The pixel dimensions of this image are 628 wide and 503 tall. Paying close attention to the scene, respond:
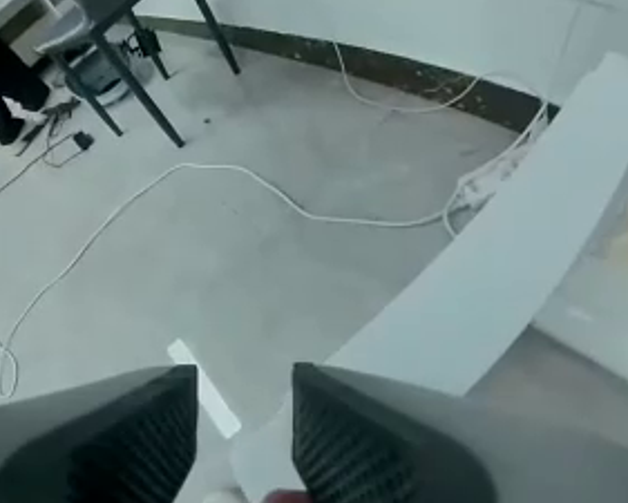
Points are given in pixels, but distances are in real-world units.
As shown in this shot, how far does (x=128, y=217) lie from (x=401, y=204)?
0.664m

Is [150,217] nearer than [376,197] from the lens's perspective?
No

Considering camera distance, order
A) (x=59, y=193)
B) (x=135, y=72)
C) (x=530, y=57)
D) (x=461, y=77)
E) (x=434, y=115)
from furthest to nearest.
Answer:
1. (x=135, y=72)
2. (x=59, y=193)
3. (x=434, y=115)
4. (x=461, y=77)
5. (x=530, y=57)

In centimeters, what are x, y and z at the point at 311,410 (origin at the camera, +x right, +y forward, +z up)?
(0.0, 10.2, -4.9)

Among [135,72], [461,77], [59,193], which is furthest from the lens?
[135,72]

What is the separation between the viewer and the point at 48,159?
43.36 inches

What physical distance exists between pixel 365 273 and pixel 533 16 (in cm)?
47.4

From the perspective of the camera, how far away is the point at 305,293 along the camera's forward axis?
1.901 feet

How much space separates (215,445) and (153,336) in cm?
24.5

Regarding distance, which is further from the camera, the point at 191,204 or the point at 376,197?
the point at 191,204

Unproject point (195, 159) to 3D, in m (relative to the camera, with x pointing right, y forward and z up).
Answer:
(-0.306, 0.817, 0.238)

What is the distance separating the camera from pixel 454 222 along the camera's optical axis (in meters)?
0.560

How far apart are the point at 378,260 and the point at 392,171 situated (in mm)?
187

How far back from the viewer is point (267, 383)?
1.723 feet

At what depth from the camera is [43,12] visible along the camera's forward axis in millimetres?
1646

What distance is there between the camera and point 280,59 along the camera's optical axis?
92.9 centimetres

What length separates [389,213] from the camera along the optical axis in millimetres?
605

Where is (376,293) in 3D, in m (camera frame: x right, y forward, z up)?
(0.100, 0.549, -0.068)

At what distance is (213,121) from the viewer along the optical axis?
34.53 inches

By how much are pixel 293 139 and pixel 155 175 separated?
403mm

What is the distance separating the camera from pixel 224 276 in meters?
0.636

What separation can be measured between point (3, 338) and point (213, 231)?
71.9 cm
